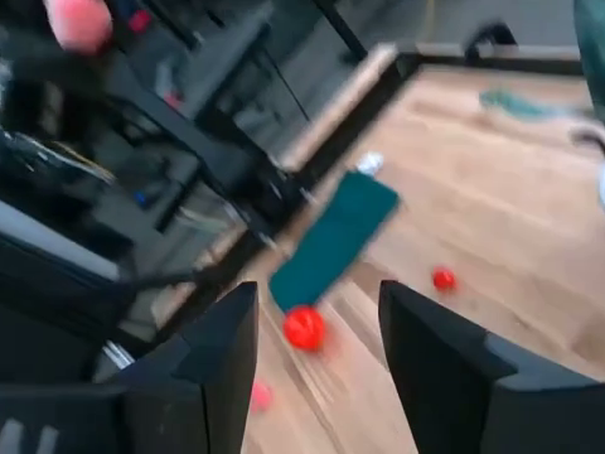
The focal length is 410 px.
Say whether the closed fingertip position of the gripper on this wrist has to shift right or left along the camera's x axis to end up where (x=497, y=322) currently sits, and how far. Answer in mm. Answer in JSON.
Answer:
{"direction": "right", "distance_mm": 178}

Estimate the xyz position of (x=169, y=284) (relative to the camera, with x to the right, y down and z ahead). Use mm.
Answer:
(-224, 96, 677)

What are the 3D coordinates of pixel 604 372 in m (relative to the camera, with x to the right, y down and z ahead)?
(0.232, 0.112, 0.321)

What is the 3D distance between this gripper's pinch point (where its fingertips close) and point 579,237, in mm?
374

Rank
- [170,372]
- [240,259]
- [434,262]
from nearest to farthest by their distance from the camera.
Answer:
[170,372], [434,262], [240,259]

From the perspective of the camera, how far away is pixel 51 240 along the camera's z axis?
3108 mm

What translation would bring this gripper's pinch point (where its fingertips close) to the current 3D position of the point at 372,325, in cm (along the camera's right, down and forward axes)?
(7.6, 9.8, 37.7)

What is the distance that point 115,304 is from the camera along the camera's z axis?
67.7 cm

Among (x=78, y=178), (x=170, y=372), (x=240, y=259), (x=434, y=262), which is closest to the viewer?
(x=170, y=372)

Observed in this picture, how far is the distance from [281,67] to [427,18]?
53.27 inches

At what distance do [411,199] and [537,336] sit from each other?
0.792 ft

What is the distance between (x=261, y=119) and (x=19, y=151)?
1890mm

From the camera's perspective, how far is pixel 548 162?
1.485 ft

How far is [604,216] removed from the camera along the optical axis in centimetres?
38.4

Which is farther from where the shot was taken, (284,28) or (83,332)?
(284,28)

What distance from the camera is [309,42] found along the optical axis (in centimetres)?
369.1

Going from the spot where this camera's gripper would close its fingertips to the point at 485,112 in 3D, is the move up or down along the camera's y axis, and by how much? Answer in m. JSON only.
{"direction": "up", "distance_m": 0.172}

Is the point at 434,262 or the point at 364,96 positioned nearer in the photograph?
the point at 434,262

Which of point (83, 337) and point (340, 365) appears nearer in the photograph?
point (340, 365)

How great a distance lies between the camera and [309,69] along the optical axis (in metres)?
3.35

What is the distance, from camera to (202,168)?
0.66 m

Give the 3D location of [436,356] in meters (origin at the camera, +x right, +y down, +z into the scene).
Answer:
(0.024, 0.023, 0.074)

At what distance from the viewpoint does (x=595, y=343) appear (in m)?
0.33

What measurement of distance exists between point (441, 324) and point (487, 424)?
0.070 feet

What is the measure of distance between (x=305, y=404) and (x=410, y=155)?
0.37 m

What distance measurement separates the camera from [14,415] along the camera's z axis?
0.03 meters

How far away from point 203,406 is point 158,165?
124.3 cm
